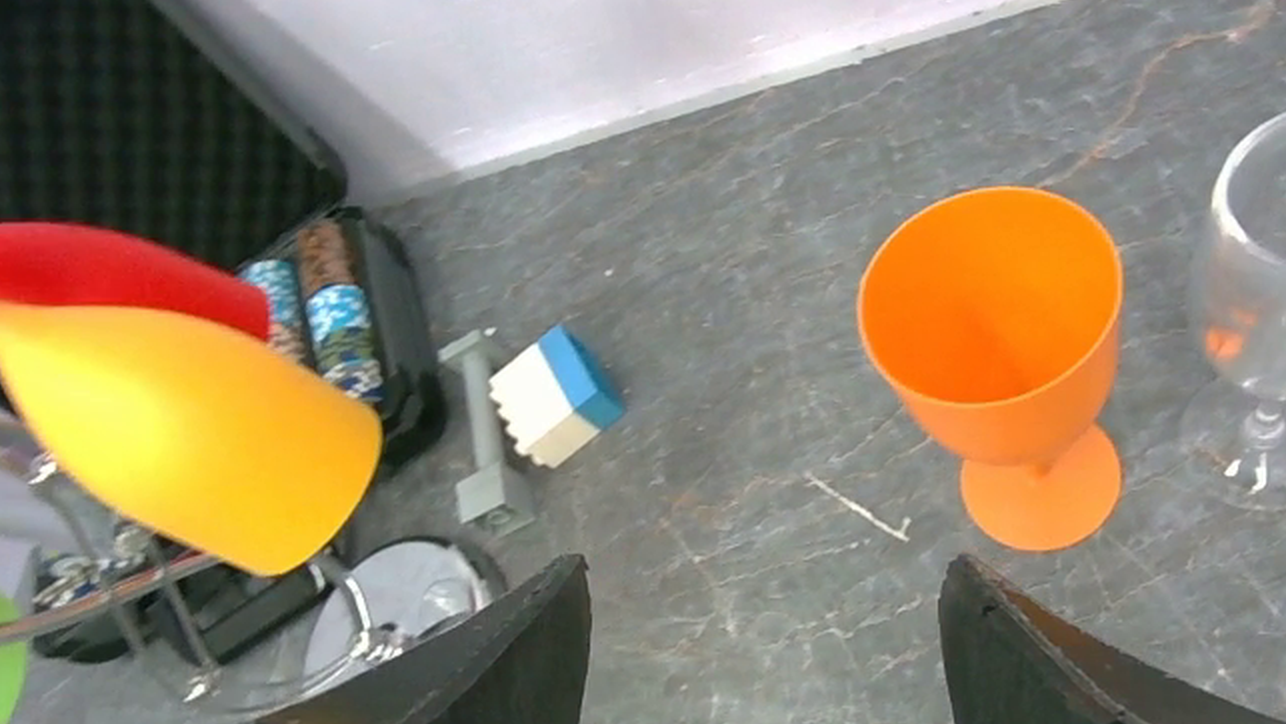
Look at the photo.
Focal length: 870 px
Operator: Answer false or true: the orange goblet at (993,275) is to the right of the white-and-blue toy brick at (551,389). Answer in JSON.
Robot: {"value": "true"}
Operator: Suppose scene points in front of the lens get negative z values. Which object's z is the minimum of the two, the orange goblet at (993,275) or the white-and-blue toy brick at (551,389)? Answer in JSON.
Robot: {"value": "the white-and-blue toy brick"}
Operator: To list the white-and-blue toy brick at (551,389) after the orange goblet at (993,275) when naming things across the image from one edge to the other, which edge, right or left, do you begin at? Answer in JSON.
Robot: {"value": "right"}
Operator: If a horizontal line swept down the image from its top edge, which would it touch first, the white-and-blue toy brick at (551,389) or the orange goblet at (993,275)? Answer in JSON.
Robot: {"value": "the orange goblet"}
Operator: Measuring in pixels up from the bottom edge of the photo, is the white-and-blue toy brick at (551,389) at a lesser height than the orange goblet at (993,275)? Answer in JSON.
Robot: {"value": "yes"}
